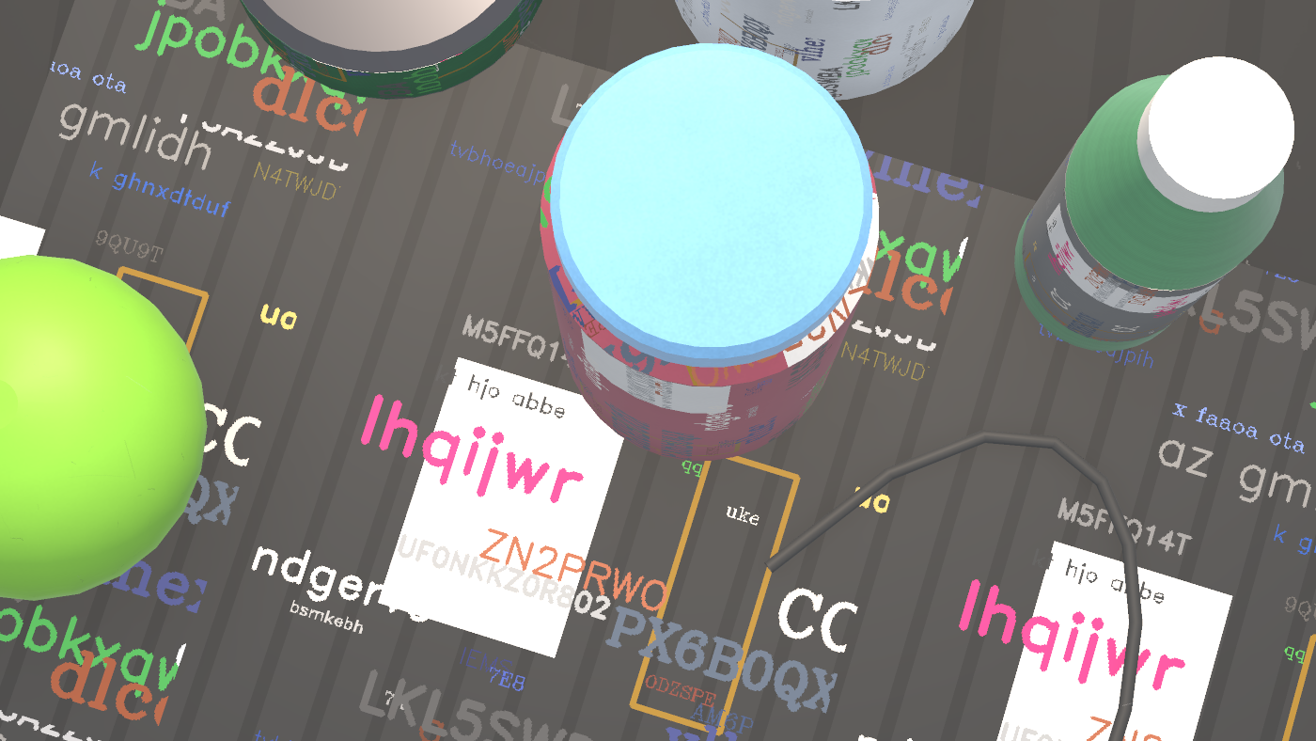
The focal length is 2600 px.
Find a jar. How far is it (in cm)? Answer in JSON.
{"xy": [707, 247], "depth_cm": 52.0}
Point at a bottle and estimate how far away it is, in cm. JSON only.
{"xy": [1155, 203], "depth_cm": 55.4}
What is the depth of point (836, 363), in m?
0.672
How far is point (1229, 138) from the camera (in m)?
0.535
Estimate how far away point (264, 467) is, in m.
0.667
